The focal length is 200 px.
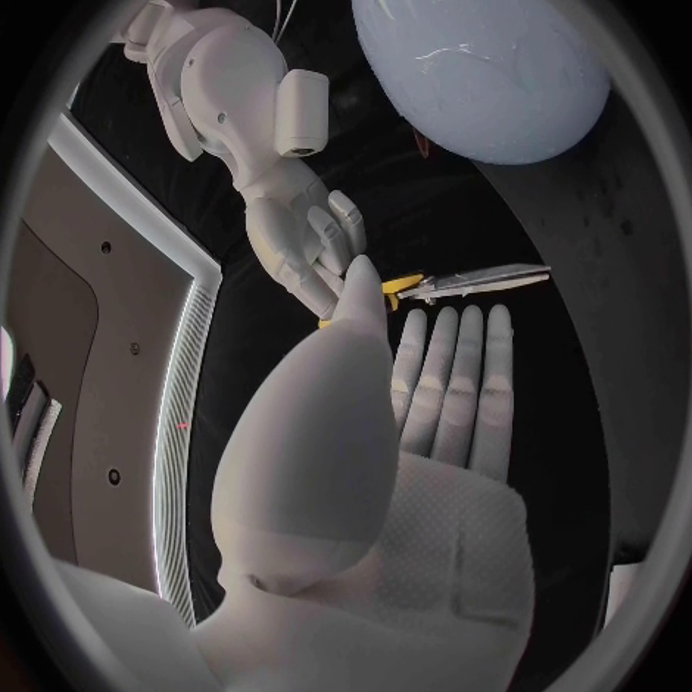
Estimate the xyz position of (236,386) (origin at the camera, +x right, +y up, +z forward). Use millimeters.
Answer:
(-562, -164, 930)

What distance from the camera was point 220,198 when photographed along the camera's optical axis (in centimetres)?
105.7

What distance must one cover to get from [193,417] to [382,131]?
1.841 metres

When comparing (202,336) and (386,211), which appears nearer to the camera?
(386,211)

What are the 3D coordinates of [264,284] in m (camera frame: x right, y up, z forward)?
(-0.479, 0.288, 1.100)

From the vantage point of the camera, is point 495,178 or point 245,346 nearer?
point 495,178

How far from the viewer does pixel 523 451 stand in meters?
0.332

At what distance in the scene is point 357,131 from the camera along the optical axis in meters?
0.930

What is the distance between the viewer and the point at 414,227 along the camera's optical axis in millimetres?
687

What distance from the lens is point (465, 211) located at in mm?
600

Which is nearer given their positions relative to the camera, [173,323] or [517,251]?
[517,251]

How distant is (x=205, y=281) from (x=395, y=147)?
4.936 ft

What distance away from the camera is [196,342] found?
118.8cm

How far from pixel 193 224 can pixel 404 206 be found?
4.701 feet

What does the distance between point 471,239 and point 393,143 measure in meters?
0.749

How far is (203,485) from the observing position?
82.8 cm

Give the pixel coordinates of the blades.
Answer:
[483,277]

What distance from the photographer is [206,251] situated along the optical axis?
130.6cm
